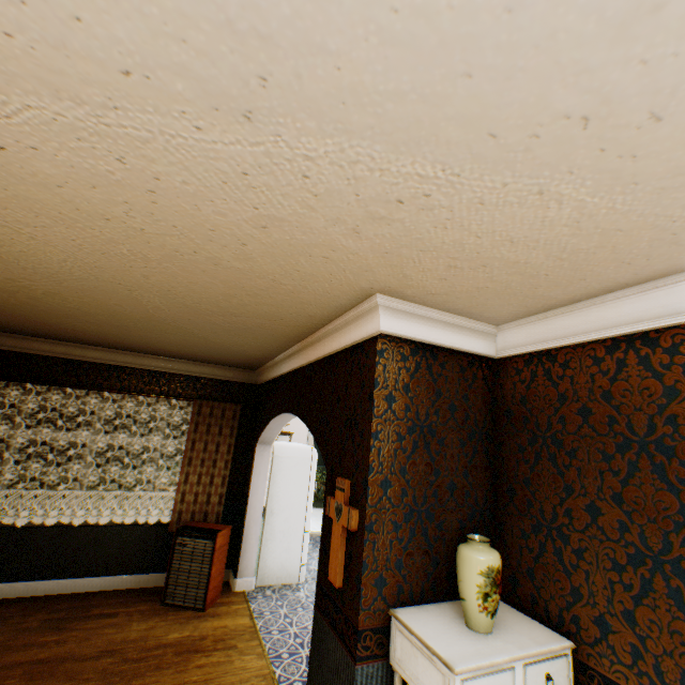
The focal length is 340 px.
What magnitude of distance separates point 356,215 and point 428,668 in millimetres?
2155

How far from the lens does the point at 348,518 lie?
7.10 ft

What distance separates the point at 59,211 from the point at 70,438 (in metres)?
4.54

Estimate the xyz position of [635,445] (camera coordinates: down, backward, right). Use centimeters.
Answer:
(53, -177, 152)

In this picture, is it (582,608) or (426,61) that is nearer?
(426,61)

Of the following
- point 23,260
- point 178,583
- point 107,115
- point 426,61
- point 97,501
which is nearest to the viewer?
point 426,61

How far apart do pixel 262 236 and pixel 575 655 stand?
9.02 ft

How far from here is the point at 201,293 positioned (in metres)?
2.50

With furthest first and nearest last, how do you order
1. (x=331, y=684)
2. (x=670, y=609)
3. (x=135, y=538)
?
(x=135, y=538) > (x=331, y=684) > (x=670, y=609)

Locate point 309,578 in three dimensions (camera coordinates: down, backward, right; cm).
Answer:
(381, -552, -53)

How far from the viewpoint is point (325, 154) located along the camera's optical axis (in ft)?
3.71

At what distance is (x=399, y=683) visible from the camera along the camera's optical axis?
1862 millimetres

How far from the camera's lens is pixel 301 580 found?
5.38m

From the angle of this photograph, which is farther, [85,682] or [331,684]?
[85,682]

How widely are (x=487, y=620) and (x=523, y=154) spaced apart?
219 cm

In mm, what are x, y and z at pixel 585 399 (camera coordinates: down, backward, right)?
(340, -2033, 1445)

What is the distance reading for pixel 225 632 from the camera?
12.9 feet

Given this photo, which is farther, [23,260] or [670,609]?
[23,260]

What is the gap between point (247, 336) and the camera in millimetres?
3609

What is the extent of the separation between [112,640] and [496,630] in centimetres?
400

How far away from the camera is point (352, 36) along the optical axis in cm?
79

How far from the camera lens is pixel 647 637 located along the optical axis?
62.9 inches

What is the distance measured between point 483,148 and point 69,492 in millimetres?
15301
